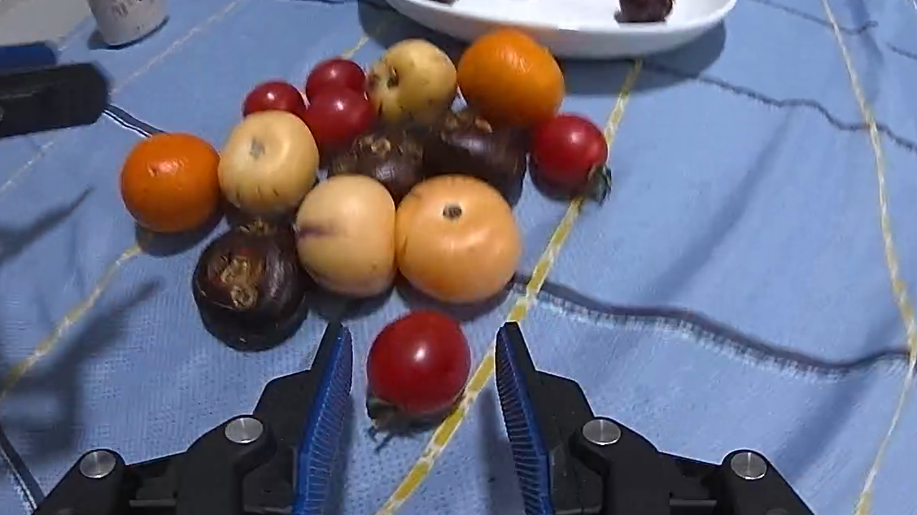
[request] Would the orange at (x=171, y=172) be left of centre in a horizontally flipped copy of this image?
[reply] No.
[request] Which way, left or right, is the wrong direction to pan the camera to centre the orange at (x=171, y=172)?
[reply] Right.
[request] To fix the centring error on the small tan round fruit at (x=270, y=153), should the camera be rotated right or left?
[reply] Left.
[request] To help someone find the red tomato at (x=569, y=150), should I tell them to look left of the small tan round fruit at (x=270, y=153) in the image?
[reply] No.
